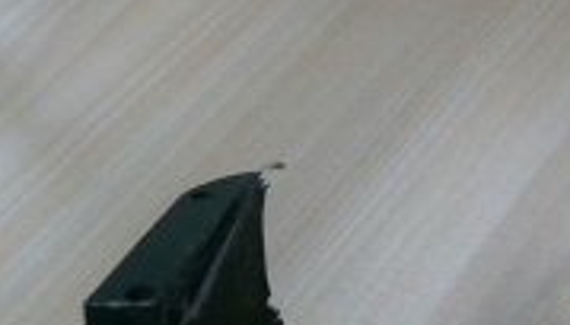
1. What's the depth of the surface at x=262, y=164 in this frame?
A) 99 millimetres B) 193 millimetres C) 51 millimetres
B)
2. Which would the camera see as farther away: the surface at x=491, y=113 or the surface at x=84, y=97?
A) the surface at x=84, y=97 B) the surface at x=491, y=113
A)
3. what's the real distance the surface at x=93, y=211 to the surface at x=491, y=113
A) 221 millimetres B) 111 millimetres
B)
